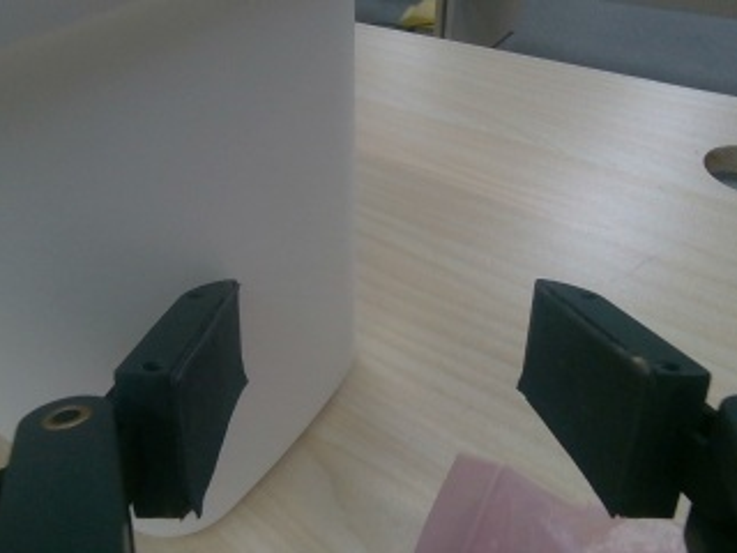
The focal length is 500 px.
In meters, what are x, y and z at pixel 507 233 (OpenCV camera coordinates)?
(0.069, -0.021, 0.252)

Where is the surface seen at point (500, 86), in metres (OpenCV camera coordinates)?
(0.093, -0.134, 0.359)

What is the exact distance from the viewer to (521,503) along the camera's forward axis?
16.3cm

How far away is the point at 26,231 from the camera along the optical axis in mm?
81

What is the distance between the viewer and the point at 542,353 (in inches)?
3.77

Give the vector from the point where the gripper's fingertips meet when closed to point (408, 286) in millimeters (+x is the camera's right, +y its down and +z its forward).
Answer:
(16, -2, 116)

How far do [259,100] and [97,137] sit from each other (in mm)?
30

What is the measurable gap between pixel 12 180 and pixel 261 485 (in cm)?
13.0

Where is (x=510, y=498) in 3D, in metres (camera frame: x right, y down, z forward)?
(0.046, 0.072, 0.164)

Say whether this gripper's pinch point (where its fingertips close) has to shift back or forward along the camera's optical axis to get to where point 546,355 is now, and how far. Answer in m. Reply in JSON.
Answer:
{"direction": "back", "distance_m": 0.018}

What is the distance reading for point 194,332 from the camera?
0.076 m

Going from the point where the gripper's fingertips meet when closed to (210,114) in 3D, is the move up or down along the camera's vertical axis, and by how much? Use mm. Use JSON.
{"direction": "up", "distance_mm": 34}

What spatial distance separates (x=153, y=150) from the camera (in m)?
0.076

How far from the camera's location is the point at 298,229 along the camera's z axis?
0.122 metres

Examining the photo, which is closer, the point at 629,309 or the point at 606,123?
the point at 629,309

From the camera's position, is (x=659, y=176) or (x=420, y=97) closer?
(x=659, y=176)

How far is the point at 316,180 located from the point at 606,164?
8.94 inches

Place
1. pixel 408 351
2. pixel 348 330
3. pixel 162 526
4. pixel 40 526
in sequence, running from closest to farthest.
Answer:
1. pixel 40 526
2. pixel 162 526
3. pixel 348 330
4. pixel 408 351

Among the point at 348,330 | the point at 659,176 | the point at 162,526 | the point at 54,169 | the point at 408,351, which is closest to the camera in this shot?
the point at 54,169

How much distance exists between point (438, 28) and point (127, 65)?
5.496ft

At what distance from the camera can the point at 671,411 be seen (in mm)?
71

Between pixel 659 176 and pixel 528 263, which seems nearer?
pixel 528 263

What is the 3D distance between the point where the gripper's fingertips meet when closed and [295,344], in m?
0.049

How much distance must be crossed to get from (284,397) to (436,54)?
0.334 m

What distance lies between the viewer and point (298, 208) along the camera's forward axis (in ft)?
0.385

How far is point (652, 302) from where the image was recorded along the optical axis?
0.723 feet

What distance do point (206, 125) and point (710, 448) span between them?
88mm
